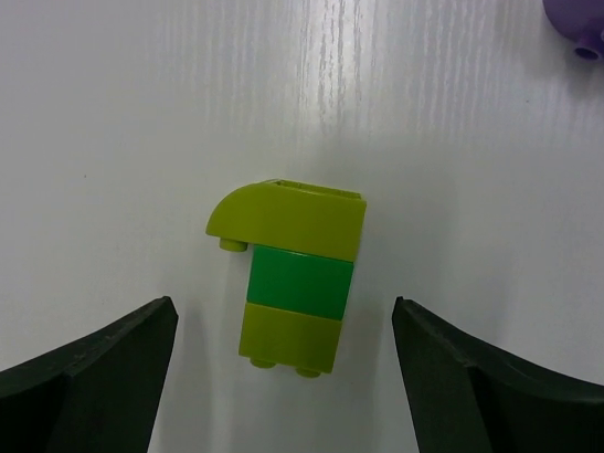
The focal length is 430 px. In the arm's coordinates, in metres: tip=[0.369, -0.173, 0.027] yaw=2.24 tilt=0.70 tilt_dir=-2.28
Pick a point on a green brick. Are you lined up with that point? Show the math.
Green brick: at (306, 284)
Going straight down, the gripper lands at: (282, 311)
Offset right in the image ~ 0.010 m
Offset up in the image ~ 0.013 m
Image right, in the arm's axes = (cos(yaw), sin(yaw)) = (cos(2.24), sin(2.24)) = (-0.620, 0.784)
Image up, in the arm's axes = (-sin(yaw), cos(yaw)) = (-0.784, -0.620)
Move = offset right * image right + offset up * image up = 0.010 * (-0.620, 0.784) + 0.013 * (-0.784, -0.620) = (-0.016, 0.000) m
Goal = tip + move = (0.369, -0.173) + (-0.016, 0.000) = (0.353, -0.173) m
Distance to move = sqrt((-0.016)**2 + 0.000**2) = 0.016 m
Lined up (within 0.02 m)? 0.016 < 0.02, so yes
